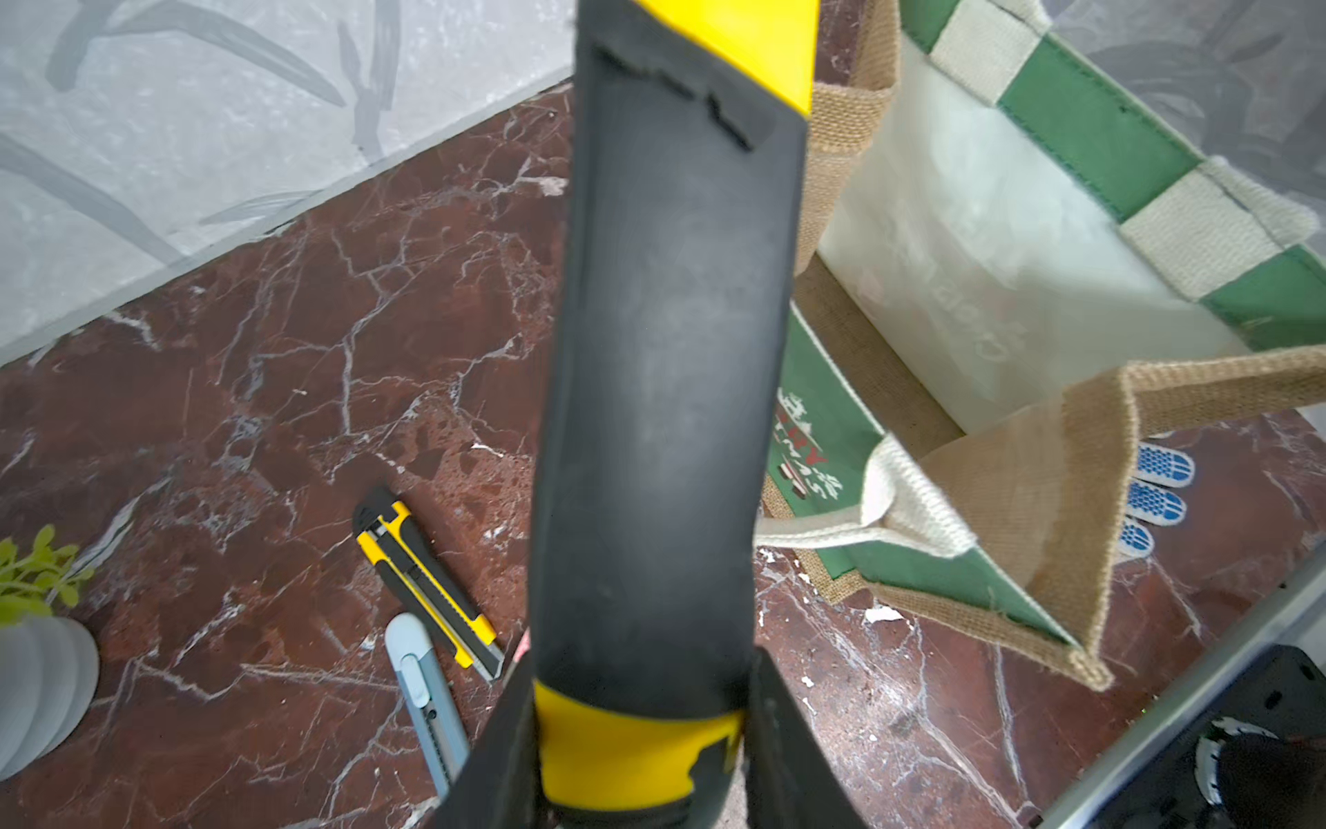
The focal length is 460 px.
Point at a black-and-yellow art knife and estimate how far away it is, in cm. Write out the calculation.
Position in the image: (394, 542)
Edge pixels: (364, 500), (492, 680)
Apparent span = sqrt((492 - 364)^2 + (680 - 500)^2) = 221 px
Real span ≈ 15.8 cm
Distance = focal length * real span / apparent span = 460 * 15.8 / 221 = 32.9 cm
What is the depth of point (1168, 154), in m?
0.177
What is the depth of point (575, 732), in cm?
7.1
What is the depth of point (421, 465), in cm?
37.7
